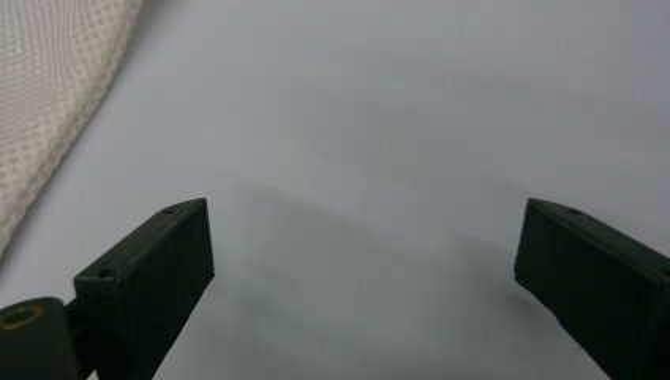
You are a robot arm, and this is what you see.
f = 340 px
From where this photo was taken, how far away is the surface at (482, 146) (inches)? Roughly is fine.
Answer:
5 inches
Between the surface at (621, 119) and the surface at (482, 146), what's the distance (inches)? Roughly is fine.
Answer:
2 inches
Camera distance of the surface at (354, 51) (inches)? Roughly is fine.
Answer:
6 inches
